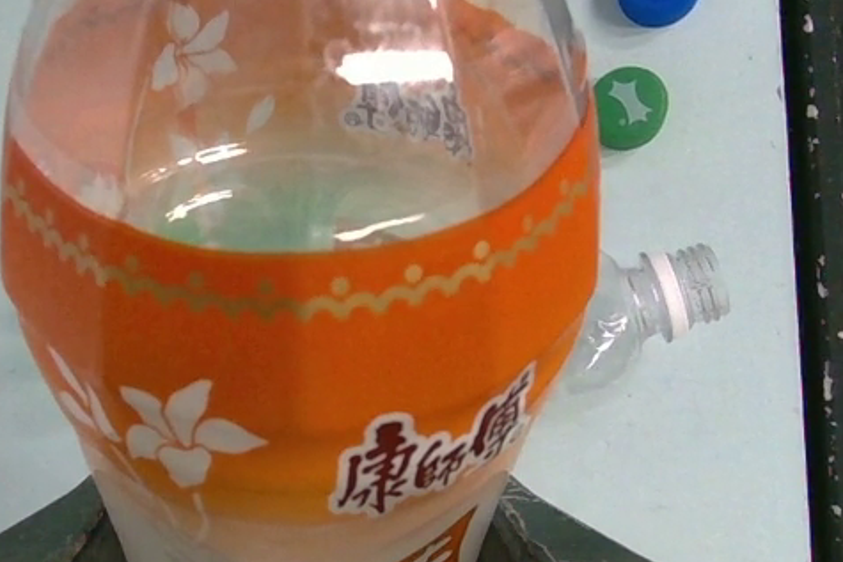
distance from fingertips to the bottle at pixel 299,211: 9 centimetres
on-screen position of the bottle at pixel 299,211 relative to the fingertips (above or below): above
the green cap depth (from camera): 29 centimetres
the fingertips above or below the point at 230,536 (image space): above
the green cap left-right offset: 12 centimetres to the right
